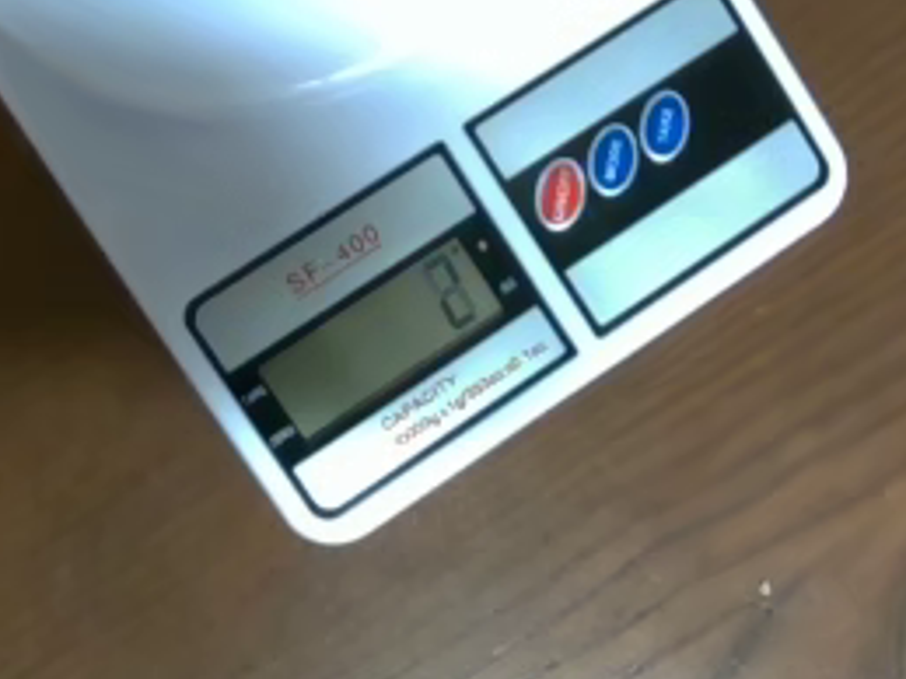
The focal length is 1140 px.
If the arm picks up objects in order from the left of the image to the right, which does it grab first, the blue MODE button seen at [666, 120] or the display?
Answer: the display
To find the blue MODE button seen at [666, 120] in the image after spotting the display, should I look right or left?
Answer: right
